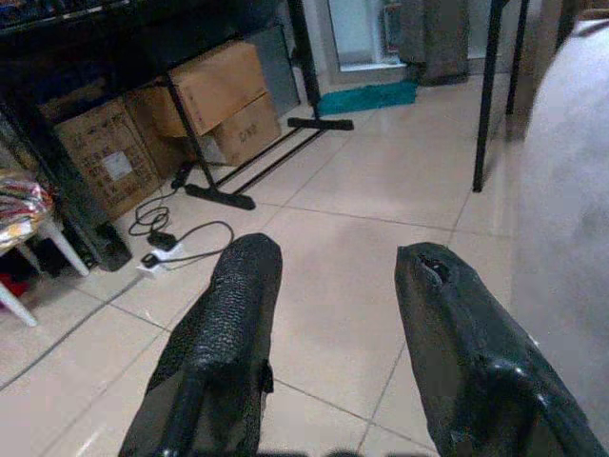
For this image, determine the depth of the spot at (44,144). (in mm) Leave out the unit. 1003
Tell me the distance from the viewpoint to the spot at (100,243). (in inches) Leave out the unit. 45.3
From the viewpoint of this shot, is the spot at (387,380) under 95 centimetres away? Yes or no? Yes
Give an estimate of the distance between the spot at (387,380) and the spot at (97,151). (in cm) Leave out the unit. 120.9
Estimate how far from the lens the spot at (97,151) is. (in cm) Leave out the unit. 134.7
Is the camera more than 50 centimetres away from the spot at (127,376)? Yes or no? Yes
